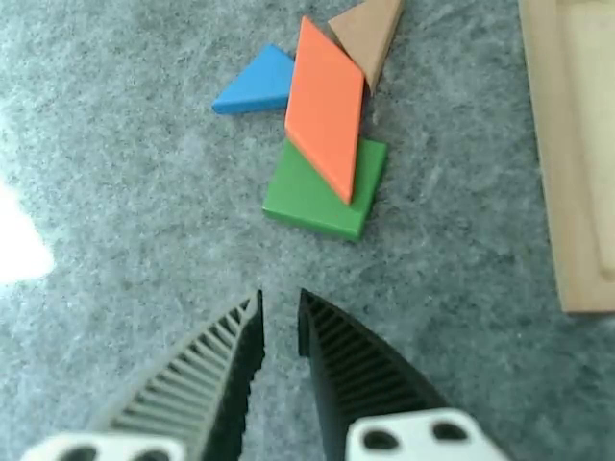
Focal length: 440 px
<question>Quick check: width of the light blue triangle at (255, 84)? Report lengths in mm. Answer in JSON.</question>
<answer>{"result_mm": 26}</answer>
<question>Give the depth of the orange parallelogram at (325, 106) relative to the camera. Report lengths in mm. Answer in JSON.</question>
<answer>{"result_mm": 145}</answer>
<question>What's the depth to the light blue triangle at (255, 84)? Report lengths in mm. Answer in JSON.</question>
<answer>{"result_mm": 152}</answer>
